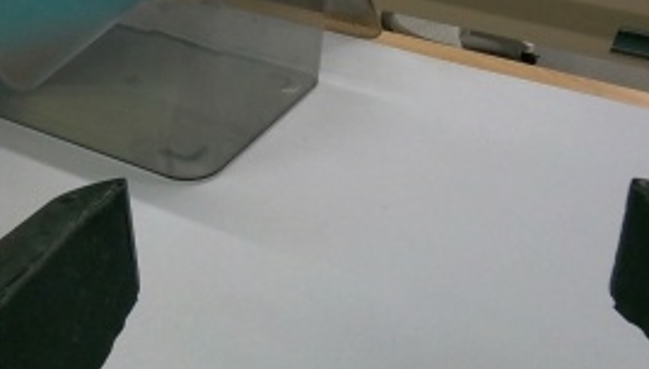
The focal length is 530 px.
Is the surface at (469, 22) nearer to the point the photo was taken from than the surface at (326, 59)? No.
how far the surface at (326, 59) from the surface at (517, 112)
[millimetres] 155 millimetres.
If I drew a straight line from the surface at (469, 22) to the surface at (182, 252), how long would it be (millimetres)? 1363 millimetres.
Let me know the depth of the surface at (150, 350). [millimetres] 193 millimetres.
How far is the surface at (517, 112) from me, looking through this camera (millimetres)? 381 millimetres.
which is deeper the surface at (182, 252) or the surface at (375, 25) The surface at (375, 25).
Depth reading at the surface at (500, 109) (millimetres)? 381 millimetres.
